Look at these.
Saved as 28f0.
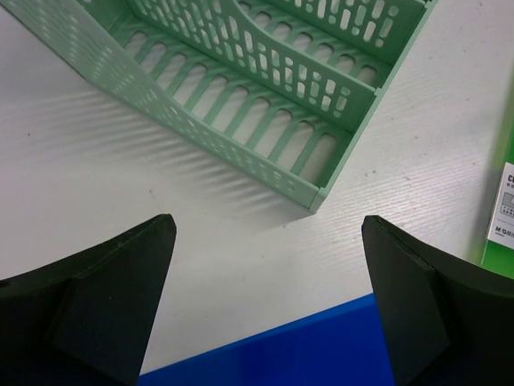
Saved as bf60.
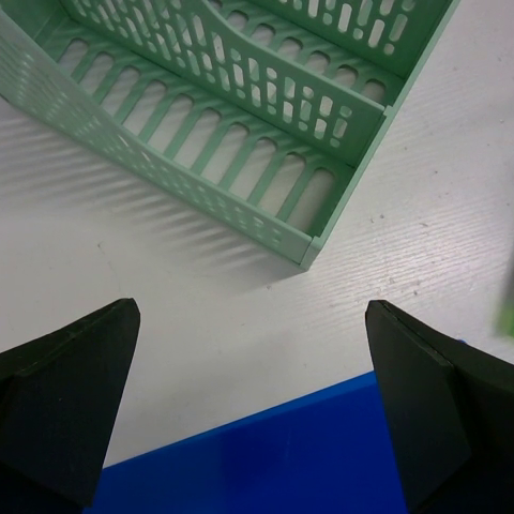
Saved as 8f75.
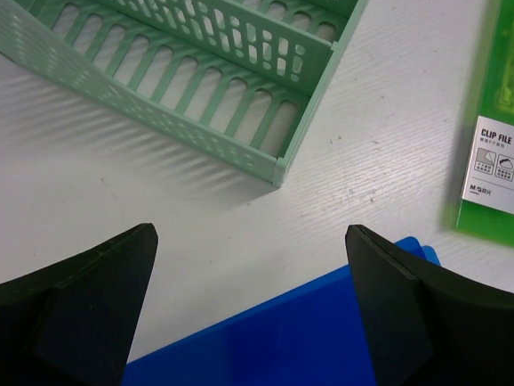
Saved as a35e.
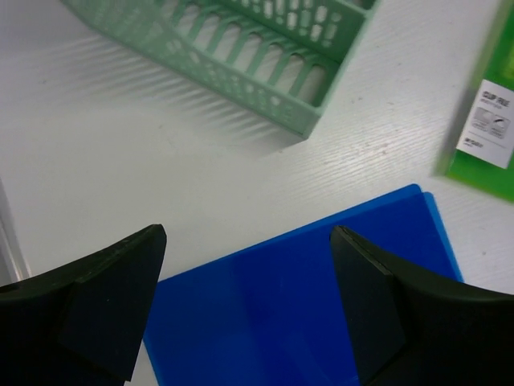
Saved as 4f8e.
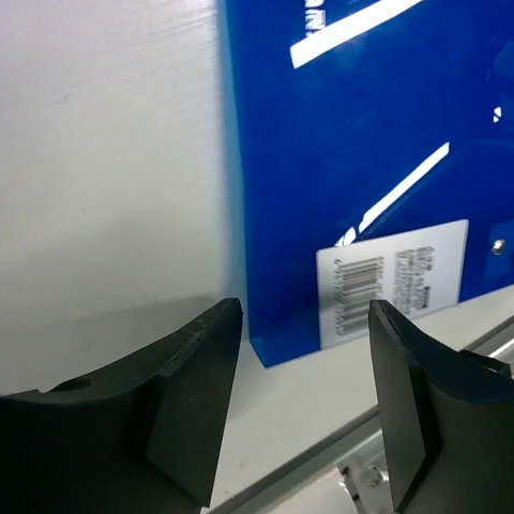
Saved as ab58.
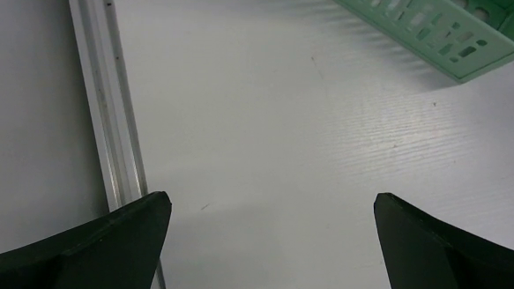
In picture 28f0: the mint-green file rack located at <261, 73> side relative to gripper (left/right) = Left
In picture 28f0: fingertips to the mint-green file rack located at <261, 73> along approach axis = 18 centimetres
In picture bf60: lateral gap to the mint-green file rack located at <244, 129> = 1 centimetre left
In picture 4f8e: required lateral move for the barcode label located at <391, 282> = Right
